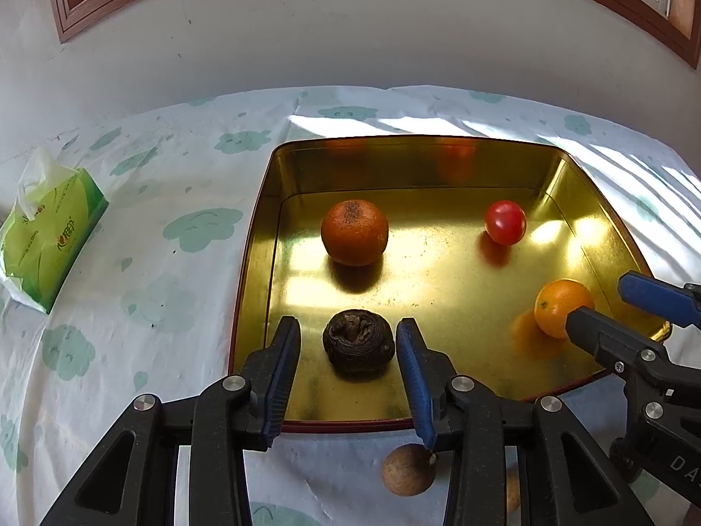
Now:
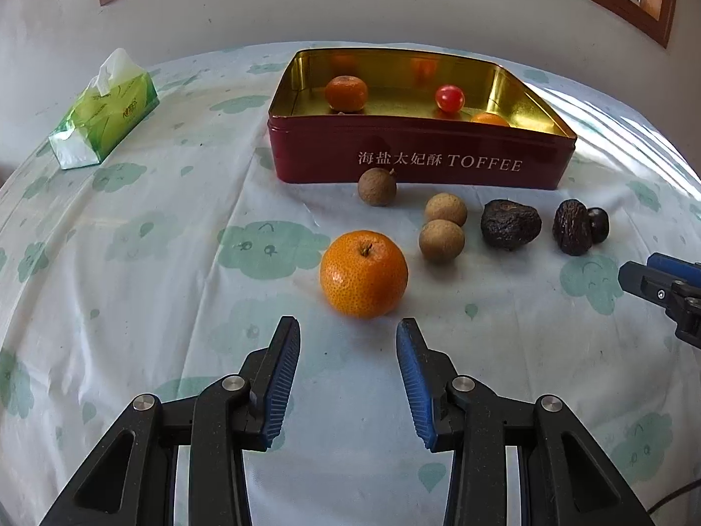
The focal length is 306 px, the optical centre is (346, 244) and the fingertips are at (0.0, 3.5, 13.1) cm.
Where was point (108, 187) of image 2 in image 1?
[60, 367]
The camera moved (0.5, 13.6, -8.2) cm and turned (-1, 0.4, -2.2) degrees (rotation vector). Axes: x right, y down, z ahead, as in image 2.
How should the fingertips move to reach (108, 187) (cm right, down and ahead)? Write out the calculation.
In image 1: (60, 367)
Lens distortion: too large to triangulate
Estimated depth ≈ 21.8 cm
Right of the camera ≈ -22.2 cm
Down from the camera ≈ -5.3 cm
From the fingertips = (right, down, depth) − fingertips = (-22.2, -5.3, 21.8) − (0.0, 3.5, 13.1) = (-22.2, -8.8, 8.7) cm
Between the fingers? no
